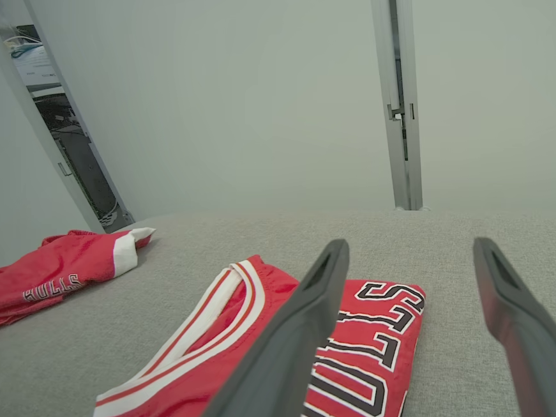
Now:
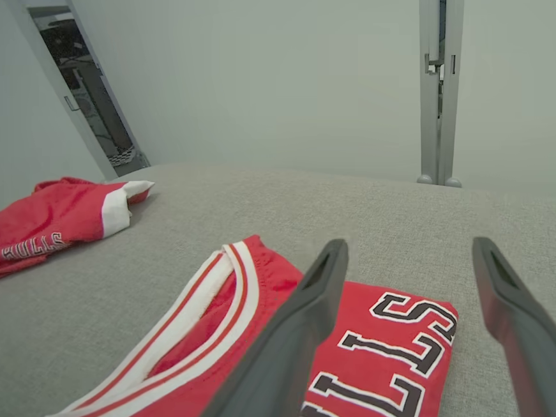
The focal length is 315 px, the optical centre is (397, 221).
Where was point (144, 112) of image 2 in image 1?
[131, 174]
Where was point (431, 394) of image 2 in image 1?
[406, 345]
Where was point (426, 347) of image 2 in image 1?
[399, 314]
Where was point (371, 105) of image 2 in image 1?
[345, 150]
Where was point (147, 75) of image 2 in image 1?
[135, 139]
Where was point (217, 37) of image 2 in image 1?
[203, 103]
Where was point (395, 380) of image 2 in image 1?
[377, 336]
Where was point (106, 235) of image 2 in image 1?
[117, 274]
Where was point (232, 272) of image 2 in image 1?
[240, 281]
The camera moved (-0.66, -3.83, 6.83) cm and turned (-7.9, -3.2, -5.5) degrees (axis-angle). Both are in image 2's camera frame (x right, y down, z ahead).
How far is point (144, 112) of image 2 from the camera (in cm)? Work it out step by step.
Same point in image 1: (131, 174)
Lens distortion: too large to triangulate
Estimated depth ≈ 92.3 cm
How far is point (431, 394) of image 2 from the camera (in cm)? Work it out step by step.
Same point in image 1: (406, 345)
Lens distortion: small
Without the rotation = (406, 345) rotated by (7.9, 3.2, 5.5) degrees = (413, 298)
Parallax in y = 298 - 394 = -96 px
Pixels from centre = 298 - 221 = 77 px
Depth = (focal length × move down - pixels from centre × move ahead) / parallax = (315 × (-3.83) - 77 × 6.83) / (-96) = (-1206.45 - 525.91) / (-96) = -1732.36 / (-96) = 18.0 cm
